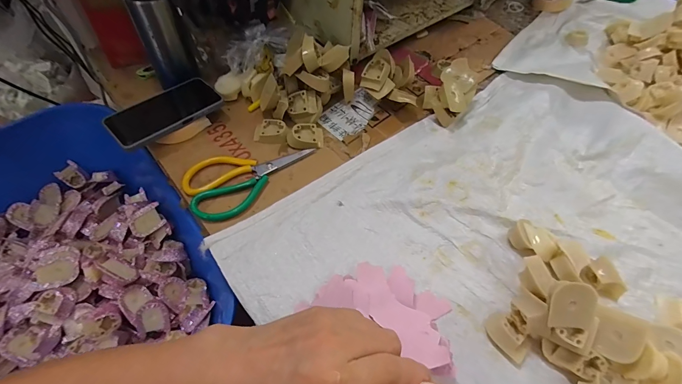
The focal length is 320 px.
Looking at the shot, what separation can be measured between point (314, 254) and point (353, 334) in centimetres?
21.7

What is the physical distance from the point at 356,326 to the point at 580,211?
1.376ft

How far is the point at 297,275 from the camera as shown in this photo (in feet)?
1.31

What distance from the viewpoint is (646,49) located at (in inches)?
22.89

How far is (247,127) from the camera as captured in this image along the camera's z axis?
1.720 ft

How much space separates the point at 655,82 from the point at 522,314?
0.55m

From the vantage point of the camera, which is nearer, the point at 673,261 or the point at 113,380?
the point at 113,380

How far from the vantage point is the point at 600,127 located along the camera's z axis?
1.718 ft

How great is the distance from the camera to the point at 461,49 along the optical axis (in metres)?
0.66

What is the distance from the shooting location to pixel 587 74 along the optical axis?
22.61 inches

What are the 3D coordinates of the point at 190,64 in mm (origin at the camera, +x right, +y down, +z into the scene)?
(-252, -213, 531)

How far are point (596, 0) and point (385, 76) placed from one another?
647 millimetres

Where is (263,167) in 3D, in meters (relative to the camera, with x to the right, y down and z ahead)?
(-0.116, -0.036, 0.473)

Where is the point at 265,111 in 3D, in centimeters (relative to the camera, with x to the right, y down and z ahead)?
(-12.5, -13.4, 52.8)

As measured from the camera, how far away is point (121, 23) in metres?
0.54

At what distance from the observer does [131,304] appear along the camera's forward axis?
0.48 meters

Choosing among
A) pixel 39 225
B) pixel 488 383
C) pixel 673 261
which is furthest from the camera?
pixel 39 225

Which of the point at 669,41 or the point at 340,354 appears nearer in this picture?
the point at 340,354

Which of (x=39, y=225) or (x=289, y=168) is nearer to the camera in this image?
(x=289, y=168)

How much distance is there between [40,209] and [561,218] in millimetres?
904

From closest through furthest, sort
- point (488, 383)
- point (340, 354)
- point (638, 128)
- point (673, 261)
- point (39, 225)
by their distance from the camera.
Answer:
point (340, 354)
point (488, 383)
point (673, 261)
point (638, 128)
point (39, 225)

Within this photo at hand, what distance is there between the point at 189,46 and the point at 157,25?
0.05m

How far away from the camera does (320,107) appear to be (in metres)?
0.52
